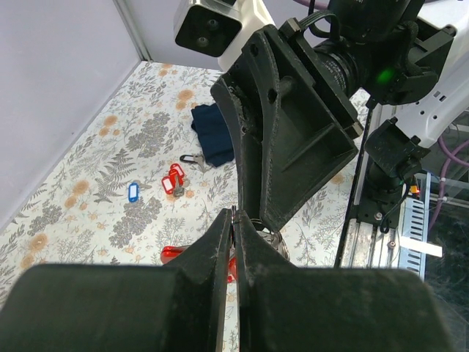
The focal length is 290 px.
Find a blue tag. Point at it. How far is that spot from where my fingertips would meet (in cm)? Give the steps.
Where the fingertips would meet: pixel (229, 215), depth ≈ 14.9 cm
Blue tag: pixel (134, 186), depth ≈ 65.2 cm
Forward = object depth − fingertip depth = 65.2 − 14.9 = 50.3 cm
Right of the fingertips ≈ -22.9 cm
Down from the fingertips ≈ -0.3 cm
Straight-line distance = √(forward² + right² + down²) = √(50.3² + (-22.9)² + (-0.3)²) = 55.3 cm
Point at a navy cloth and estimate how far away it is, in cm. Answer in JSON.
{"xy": [209, 125], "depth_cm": 68.2}
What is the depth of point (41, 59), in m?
0.660
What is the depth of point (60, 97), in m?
0.725
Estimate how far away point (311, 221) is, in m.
0.546
